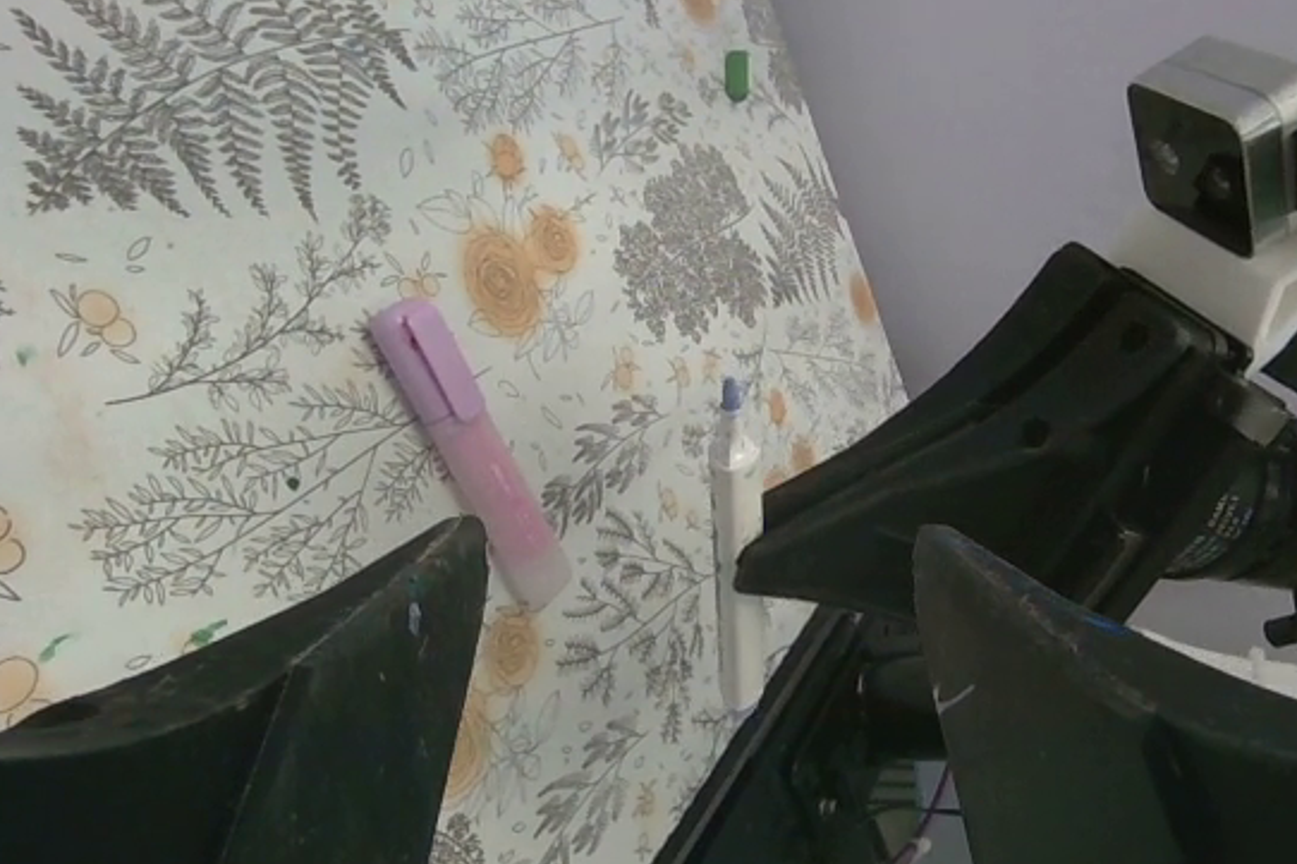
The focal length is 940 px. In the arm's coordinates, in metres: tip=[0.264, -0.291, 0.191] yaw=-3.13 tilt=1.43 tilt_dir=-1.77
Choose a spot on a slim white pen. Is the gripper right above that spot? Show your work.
Slim white pen: pixel (733, 451)
Going straight down, the gripper lands at: (143, 657)
Error right in the image ≈ 0.048 m
Error up in the image ≈ 0.040 m
Image right, in the arm's axes = (cos(yaw), sin(yaw)) = (cos(-3.13), sin(-3.13)) = (-1.000, -0.012)
Image up, in the arm's axes = (-sin(yaw), cos(yaw)) = (0.012, -1.000)
Move = error right * image right + error up * image up = 0.048 * (-1.000, -0.012) + 0.040 * (0.012, -1.000) = (-0.048, -0.041) m
Target = tip + move = (0.264, -0.291) + (-0.048, -0.041) = (0.216, -0.332) m
Distance to move = sqrt((-0.048)^2 + (-0.041)^2) = 0.063 m
Lined up (within 0.02 m)? 0.063 >= 0.02, so no
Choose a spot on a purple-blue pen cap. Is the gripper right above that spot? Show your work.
Purple-blue pen cap: pixel (415, 338)
Going straight down, the gripper lands at: (143, 657)
Error right in the image ≈ 0.047 m
Error up in the image ≈ 0.109 m
Image right, in the arm's axes = (cos(yaw), sin(yaw)) = (cos(-3.13), sin(-3.13)) = (-1.000, -0.012)
Image up, in the arm's axes = (-sin(yaw), cos(yaw)) = (0.012, -1.000)
Move = error right * image right + error up * image up = 0.047 * (-1.000, -0.012) + 0.109 * (0.012, -1.000) = (-0.046, -0.110) m
Target = tip + move = (0.264, -0.291) + (-0.046, -0.110) = (0.218, -0.401) m
Distance to move = sqrt((-0.046)^2 + (-0.110)^2) = 0.119 m
Lined up (within 0.02 m)? 0.119 >= 0.02, so no
